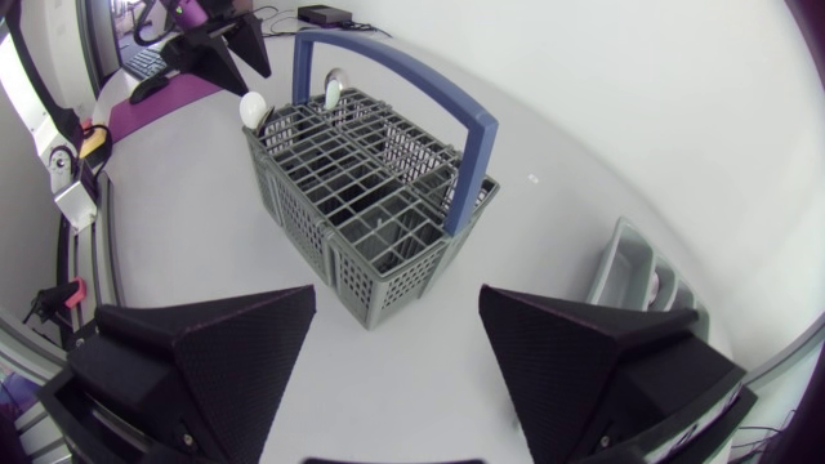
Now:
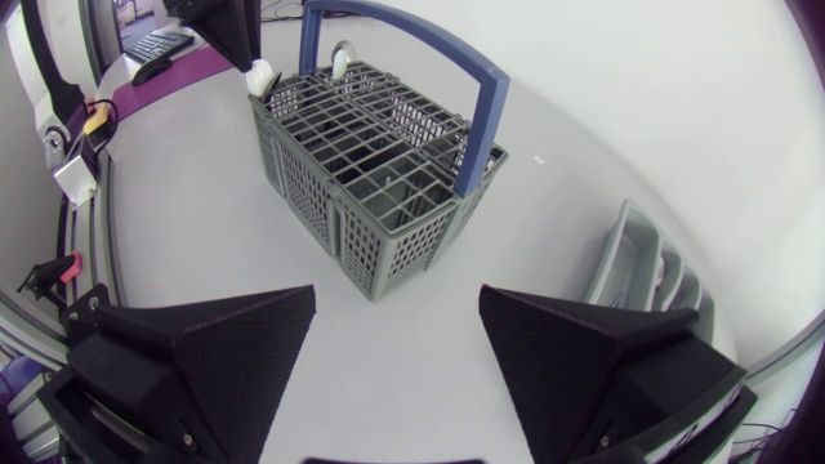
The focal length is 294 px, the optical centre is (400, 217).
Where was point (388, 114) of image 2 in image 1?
[380, 147]
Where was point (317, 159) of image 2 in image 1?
[311, 199]
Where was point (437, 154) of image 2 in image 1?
[428, 190]
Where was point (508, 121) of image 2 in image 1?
[501, 146]
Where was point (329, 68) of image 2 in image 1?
[322, 97]
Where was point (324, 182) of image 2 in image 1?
[318, 224]
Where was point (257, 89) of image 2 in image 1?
[251, 122]
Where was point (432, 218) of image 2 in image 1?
[422, 258]
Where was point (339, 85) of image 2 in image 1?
[332, 116]
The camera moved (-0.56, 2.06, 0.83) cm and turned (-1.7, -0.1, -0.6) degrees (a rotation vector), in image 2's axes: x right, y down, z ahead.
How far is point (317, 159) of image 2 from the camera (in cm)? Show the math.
Same point in image 1: (311, 199)
Lens distortion: small
With the camera's turn undone = (311, 199) rotated by (1.7, 0.1, 0.6) degrees = (312, 189)
Shift in y = 189 - 159 = 30 px
Pixels from centre = 189 - 217 = -28 px
Depth = (focal length * move down - pixels from centre * move ahead) / shift = (294 * 2.06 - (-28) * 0.83) / 30 = (605.64 - (-23.24)) / 30 = 628.88 / 30 = 21.0 cm
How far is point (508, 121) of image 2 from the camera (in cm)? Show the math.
Same point in image 1: (501, 146)
Lens distortion: too large to triangulate
Depth ≈ 52.4 cm
